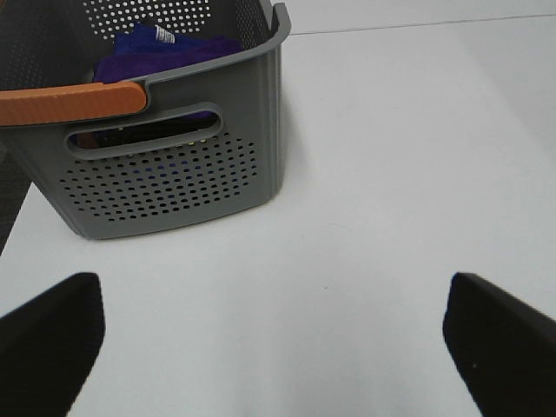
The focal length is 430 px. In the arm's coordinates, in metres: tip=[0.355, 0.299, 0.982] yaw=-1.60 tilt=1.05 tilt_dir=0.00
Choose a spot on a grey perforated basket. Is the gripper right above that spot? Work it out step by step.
Grey perforated basket: pixel (174, 174)
Where the gripper would land: below the image
Offset right in the image ≈ -0.097 m
Offset up in the image ≈ 0.202 m
Image right, in the arm's axes = (cos(yaw), sin(yaw)) = (cos(-1.60), sin(-1.60)) = (-0.029, -1.000)
Image up, in the arm's axes = (-sin(yaw), cos(yaw)) = (1.000, -0.029)
Move = offset right * image right + offset up * image up = -0.097 * (-0.029, -1.000) + 0.202 * (1.000, -0.029) = (0.205, 0.091) m
Goal = tip + move = (0.355, 0.299) + (0.205, 0.091) = (0.560, 0.390) m
Length of the move = sqrt(0.205^2 + 0.091^2) = 0.224 m
Lined up (within 0.02 m)? 0.224 >= 0.02, so no
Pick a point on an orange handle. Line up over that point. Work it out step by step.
Orange handle: pixel (69, 102)
Where the gripper would land: below the image
Offset right in the image ≈ -0.142 m
Offset up in the image ≈ 0.180 m
Image right, in the arm's axes = (cos(yaw), sin(yaw)) = (cos(-1.60), sin(-1.60)) = (-0.029, -1.000)
Image up, in the arm's axes = (-sin(yaw), cos(yaw)) = (1.000, -0.029)
Move = offset right * image right + offset up * image up = -0.142 * (-0.029, -1.000) + 0.180 * (1.000, -0.029) = (0.184, 0.137) m
Goal = tip + move = (0.355, 0.299) + (0.184, 0.137) = (0.539, 0.436) m
Length of the move = sqrt(0.184^2 + 0.137^2) = 0.229 m
Lined up already (within 0.02 m)? 0.229 >= 0.02, so no
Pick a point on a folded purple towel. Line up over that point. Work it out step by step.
Folded purple towel: pixel (156, 63)
Where the gripper would land: below the image
Offset right in the image ≈ -0.146 m
Offset up in the image ≈ 0.384 m
Image right, in the arm's axes = (cos(yaw), sin(yaw)) = (cos(-1.60), sin(-1.60)) = (-0.029, -1.000)
Image up, in the arm's axes = (-sin(yaw), cos(yaw)) = (1.000, -0.029)
Move = offset right * image right + offset up * image up = -0.146 * (-0.029, -1.000) + 0.384 * (1.000, -0.029) = (0.388, 0.135) m
Goal = tip + move = (0.355, 0.299) + (0.388, 0.135) = (0.743, 0.434) m
Length of the move = sqrt(0.388^2 + 0.135^2) = 0.411 m
Lined up already (within 0.02 m)? 0.411 >= 0.02, so no
